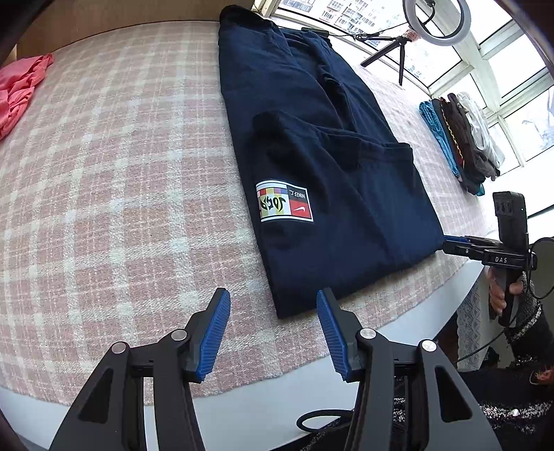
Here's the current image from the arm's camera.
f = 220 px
Q: depth of the plaid cloth at x=113, y=180
(Unit: centimetres) Format: JSON
A: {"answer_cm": 12.6}
Q: Give me the depth of point x=206, y=79. (Unit: centimetres) Format: JSON
A: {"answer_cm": 19.1}
Q: Is the shirt at x=323, y=166 set back farther from the camera than point x=310, y=380? Format: JSON
A: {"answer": true}
Q: Which is at a greater distance from the camera, point x=408, y=230 or point x=158, y=124? Format: JSON
A: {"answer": "point x=408, y=230"}
Q: depth of point x=133, y=341
(Unit: centimetres) Format: JSON
A: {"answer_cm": 10.3}
Q: Please give distance of the shirt at x=323, y=166 from the plaid cloth at x=113, y=180. (Unit: centimetres) Format: JSON
A: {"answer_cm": 17.8}
Q: Give me the range from the camera to point x=272, y=260. (Unit: centimetres) Format: JSON
A: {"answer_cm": 14.9}
